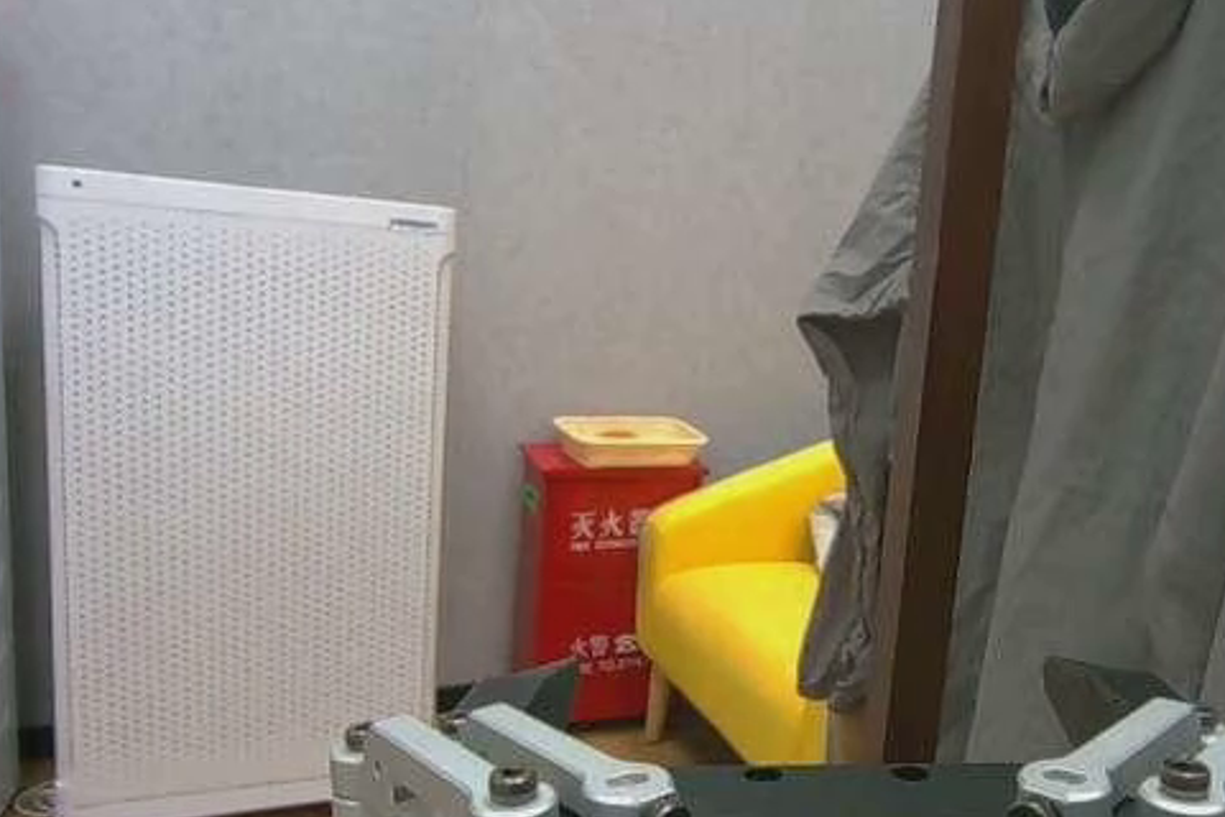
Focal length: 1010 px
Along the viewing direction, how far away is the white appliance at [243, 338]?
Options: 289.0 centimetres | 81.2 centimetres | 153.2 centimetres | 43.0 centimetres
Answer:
153.2 centimetres
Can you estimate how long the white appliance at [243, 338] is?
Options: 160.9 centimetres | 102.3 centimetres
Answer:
102.3 centimetres
